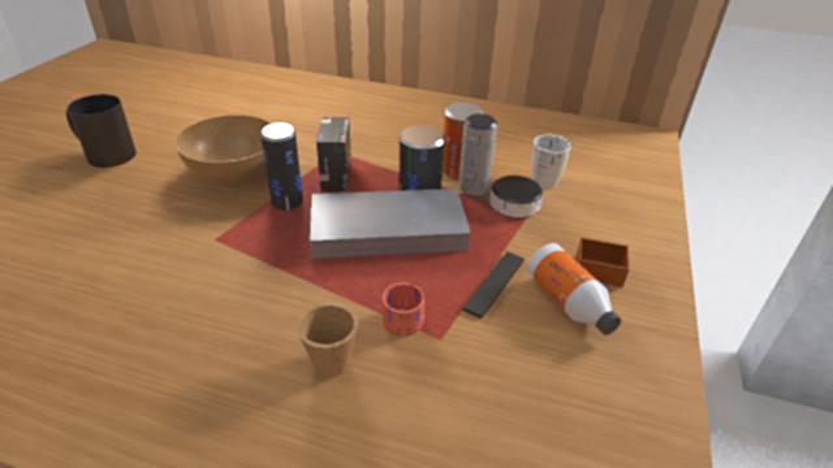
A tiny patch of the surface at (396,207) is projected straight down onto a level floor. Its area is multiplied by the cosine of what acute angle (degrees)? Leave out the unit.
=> 0
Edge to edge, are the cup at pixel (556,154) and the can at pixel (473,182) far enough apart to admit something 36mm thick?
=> yep
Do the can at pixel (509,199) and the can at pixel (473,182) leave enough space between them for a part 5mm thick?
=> yep
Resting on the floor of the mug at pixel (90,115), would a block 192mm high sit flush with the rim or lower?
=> nope
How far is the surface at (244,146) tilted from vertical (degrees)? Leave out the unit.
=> 41
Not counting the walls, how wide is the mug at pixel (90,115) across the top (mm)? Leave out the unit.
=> 81
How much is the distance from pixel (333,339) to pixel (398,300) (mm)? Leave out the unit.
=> 107
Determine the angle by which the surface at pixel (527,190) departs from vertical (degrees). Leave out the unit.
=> 90
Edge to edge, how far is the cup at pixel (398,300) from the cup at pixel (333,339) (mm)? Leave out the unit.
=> 53
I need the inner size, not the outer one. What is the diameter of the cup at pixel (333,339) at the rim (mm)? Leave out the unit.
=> 59
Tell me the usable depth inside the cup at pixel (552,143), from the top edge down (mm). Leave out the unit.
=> 75
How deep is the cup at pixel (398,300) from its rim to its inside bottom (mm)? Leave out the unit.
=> 39
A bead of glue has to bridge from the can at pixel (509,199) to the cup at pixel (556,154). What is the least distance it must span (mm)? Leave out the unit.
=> 25
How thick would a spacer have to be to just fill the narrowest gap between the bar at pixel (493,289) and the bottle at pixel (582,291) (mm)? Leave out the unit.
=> 21
